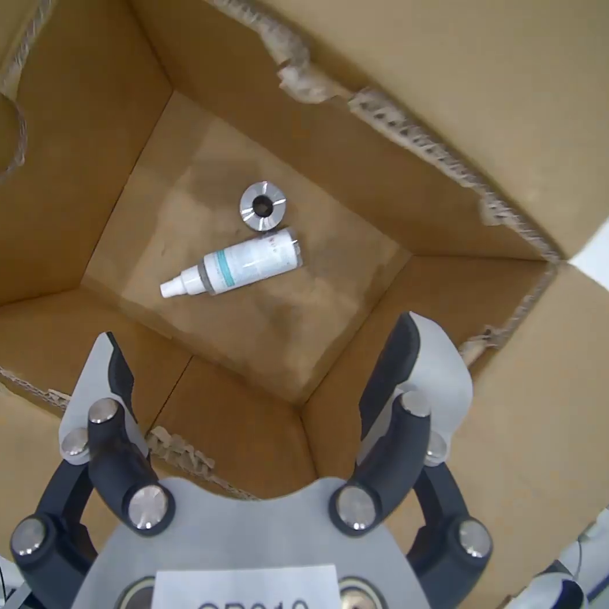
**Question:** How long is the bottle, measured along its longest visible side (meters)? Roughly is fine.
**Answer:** roughly 0.14 metres

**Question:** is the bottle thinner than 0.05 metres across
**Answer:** yes

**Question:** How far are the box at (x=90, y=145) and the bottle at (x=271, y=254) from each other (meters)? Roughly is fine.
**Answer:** roughly 0.17 metres

